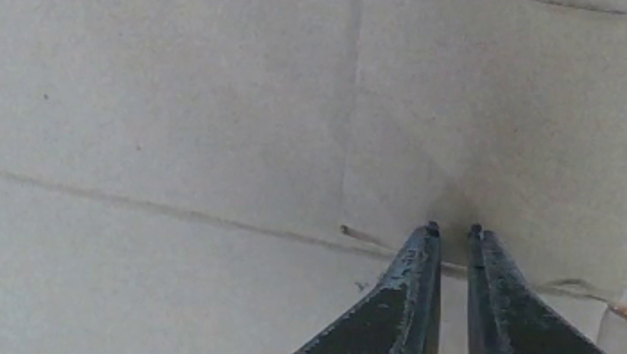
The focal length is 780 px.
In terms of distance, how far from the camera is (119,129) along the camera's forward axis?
168mm

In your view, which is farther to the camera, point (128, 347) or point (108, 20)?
point (128, 347)

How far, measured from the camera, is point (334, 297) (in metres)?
0.165

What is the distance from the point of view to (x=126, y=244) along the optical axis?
0.178 meters

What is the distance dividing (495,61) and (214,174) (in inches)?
2.47

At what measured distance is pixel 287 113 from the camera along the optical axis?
15.4 cm

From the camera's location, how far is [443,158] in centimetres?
14.6

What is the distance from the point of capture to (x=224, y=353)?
0.180 m

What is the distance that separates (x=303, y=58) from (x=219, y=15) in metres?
0.018

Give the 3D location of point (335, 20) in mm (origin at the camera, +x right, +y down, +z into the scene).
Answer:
(4, -29, 144)

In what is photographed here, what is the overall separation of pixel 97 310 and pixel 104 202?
0.027m

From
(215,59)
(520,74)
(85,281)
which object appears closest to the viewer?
(520,74)

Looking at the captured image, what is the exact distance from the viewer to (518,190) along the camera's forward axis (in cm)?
14.3

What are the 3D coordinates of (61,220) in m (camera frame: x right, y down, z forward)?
(-0.054, 0.009, 0.182)

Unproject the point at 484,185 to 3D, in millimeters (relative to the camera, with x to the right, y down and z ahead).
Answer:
(33, 2, 145)

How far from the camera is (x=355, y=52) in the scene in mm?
145

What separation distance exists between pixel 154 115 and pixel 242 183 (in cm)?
2.2

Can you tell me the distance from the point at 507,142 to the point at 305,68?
4.1 centimetres

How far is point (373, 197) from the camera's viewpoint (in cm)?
15.4

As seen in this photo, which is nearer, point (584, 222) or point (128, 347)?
point (584, 222)

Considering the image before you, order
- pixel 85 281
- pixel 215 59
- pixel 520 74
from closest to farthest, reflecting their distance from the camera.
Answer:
pixel 520 74 < pixel 215 59 < pixel 85 281
